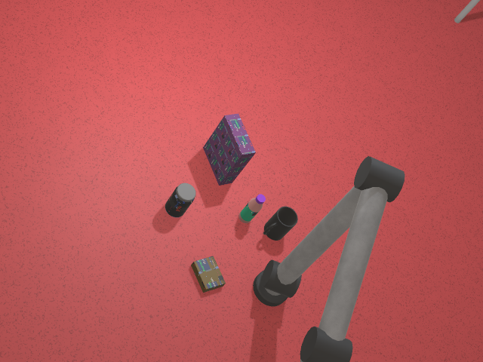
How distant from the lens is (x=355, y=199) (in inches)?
87.70

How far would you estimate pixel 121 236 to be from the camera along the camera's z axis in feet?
8.529

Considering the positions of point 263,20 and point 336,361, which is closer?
point 336,361

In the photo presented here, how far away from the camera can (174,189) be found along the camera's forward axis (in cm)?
276.2

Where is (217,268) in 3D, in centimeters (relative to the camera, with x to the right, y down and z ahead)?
(-7.5, 27.9, 264.4)

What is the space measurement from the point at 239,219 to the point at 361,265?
0.771 metres

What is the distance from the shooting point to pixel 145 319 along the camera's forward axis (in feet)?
8.185

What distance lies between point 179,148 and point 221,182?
0.608ft

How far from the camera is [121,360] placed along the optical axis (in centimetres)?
240.3

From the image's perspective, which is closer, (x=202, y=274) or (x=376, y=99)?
(x=202, y=274)

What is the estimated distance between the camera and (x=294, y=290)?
102.81 inches

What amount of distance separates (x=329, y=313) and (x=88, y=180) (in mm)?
968

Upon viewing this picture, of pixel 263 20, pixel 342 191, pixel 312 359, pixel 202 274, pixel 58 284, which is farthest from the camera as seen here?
pixel 263 20

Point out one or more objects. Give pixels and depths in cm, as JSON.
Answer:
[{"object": "mug", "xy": [281, 223], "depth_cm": 273.3}, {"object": "jar", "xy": [180, 200], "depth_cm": 262.3}]

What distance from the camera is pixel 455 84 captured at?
11.774ft

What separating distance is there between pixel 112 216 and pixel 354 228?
0.850m

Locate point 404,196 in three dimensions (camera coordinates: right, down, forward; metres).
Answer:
(0.618, 0.058, 3.151)

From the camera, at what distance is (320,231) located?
7.804 ft
